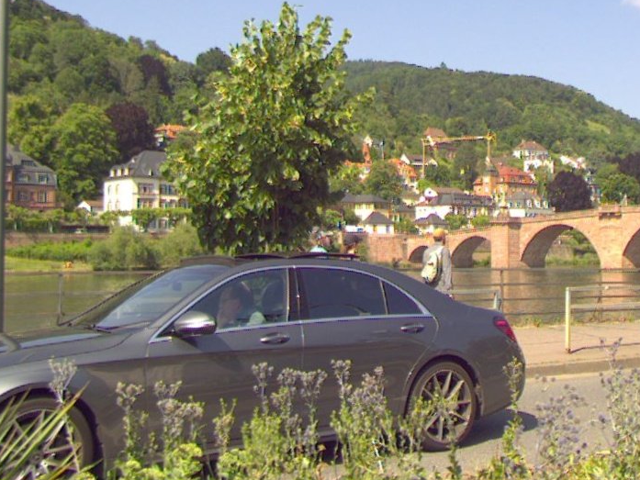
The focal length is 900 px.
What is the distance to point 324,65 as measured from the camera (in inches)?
512

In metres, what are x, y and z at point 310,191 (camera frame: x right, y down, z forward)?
(-0.13, -0.69, 13.25)

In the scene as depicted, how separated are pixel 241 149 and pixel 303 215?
1.46 metres

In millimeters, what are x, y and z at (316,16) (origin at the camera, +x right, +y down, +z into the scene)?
(-52, -3155, 13121)

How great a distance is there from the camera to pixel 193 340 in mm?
6074

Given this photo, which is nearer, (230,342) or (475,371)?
(230,342)

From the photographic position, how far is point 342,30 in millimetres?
12969

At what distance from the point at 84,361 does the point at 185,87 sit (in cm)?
808

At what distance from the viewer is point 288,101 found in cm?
1250

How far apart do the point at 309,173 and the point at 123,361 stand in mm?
7005

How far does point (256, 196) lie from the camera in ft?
40.9

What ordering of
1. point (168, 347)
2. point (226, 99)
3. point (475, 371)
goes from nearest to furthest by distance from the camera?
point (168, 347) < point (475, 371) < point (226, 99)

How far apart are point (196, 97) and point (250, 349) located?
7606mm

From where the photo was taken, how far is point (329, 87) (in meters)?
12.4

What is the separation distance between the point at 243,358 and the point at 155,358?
65cm

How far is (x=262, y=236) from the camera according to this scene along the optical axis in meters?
13.1

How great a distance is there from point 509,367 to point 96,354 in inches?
103

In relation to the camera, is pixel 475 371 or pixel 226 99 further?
pixel 226 99

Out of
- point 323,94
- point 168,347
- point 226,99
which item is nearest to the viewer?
point 168,347

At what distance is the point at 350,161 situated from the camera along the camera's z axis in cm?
1226

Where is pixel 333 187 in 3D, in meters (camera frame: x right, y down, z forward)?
(0.22, -0.80, 14.09)

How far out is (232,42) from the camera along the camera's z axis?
12.6 metres

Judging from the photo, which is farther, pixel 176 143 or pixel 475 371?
pixel 176 143
